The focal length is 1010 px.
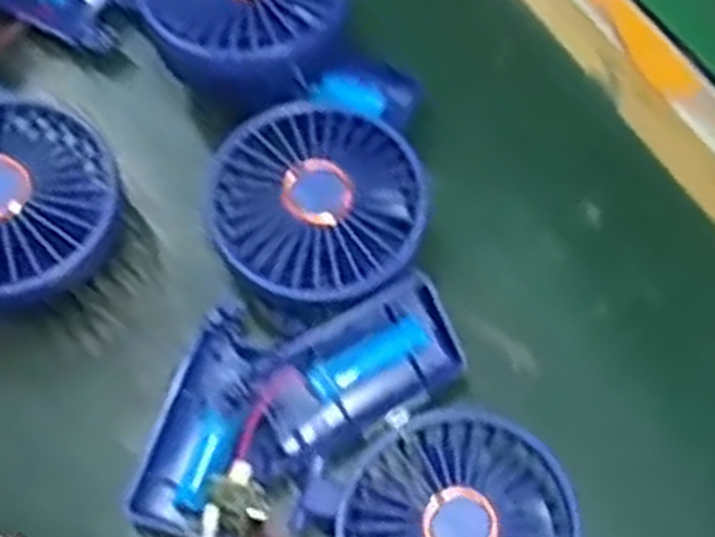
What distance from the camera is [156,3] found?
43.8cm

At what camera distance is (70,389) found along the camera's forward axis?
0.433 metres

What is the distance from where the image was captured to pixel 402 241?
0.408 m

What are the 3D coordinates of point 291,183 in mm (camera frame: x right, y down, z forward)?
(-25, -34, 408)

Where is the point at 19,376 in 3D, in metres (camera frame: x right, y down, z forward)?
(-0.136, 0.044, 0.433)

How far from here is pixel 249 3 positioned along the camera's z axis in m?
0.433

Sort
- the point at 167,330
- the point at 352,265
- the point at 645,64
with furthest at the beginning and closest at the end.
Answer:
the point at 645,64, the point at 167,330, the point at 352,265

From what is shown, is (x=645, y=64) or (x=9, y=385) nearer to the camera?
(x=9, y=385)

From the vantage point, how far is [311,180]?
408 millimetres

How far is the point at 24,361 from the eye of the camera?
43.5 cm

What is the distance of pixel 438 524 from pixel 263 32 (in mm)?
212

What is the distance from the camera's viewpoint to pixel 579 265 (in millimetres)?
441

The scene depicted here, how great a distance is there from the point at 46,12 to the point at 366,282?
21.7 cm

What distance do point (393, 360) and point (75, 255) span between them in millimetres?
128

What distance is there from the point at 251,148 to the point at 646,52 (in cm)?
21.2

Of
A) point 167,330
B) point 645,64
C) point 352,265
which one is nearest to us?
point 352,265

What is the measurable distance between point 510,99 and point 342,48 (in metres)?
0.081

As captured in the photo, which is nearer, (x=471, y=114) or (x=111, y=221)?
(x=111, y=221)

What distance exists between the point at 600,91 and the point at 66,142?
244 mm

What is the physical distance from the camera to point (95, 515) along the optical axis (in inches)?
16.44

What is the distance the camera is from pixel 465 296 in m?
0.433

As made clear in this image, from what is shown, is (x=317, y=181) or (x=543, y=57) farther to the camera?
(x=543, y=57)

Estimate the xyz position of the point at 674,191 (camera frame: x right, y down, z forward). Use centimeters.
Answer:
(14.9, -3.7, 45.9)
